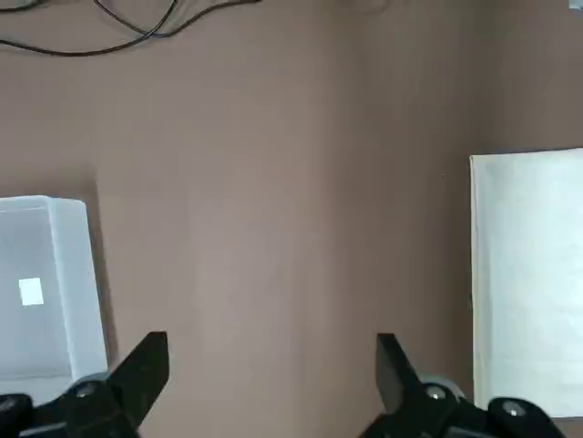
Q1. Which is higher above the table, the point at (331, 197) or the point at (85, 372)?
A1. the point at (85, 372)

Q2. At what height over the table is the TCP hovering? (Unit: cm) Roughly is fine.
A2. 44 centimeters

